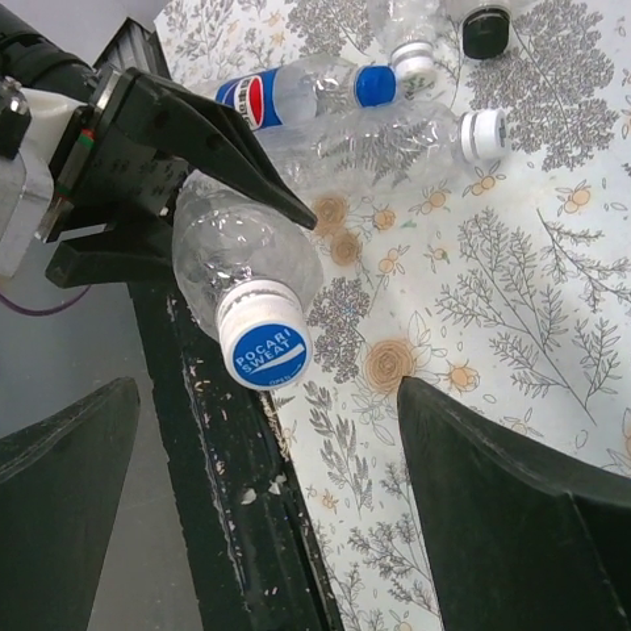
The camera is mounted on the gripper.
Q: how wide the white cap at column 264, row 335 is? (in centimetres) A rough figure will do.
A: 3cm.
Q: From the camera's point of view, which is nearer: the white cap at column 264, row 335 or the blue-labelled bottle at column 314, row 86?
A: The white cap.
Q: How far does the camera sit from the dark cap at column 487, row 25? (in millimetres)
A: 345mm.
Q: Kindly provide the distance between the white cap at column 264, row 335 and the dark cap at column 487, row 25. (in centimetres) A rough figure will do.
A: 31cm.
